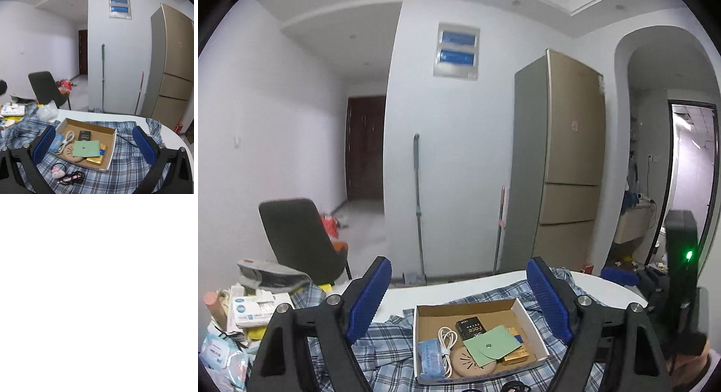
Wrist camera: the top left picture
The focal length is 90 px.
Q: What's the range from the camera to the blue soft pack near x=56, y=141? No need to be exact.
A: 29 cm
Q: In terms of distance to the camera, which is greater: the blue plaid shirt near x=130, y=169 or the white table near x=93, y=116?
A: The white table
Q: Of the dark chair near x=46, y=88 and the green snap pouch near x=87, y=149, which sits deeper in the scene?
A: The dark chair
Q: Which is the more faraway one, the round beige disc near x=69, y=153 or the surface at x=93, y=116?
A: The surface at x=93, y=116
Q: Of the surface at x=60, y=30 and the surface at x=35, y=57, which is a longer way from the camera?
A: The surface at x=60, y=30
